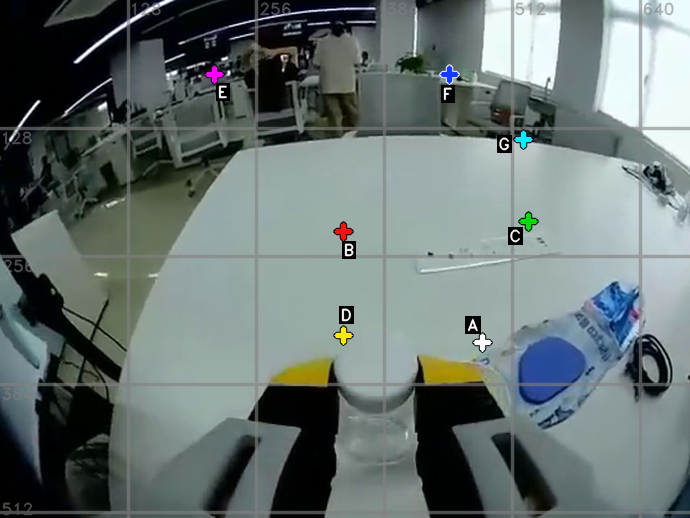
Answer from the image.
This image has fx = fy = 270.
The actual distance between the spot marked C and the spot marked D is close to 41.9 cm.
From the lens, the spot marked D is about 30.7 cm away.
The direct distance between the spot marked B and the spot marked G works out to 260.4 cm.
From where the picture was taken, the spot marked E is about 230.7 cm away.
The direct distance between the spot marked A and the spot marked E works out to 346.3 cm.
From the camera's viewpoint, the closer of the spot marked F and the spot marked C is the spot marked C.
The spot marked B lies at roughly 45.1 cm from the camera.
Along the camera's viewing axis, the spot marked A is 27.9 cm out.
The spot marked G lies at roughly 202.1 cm from the camera.
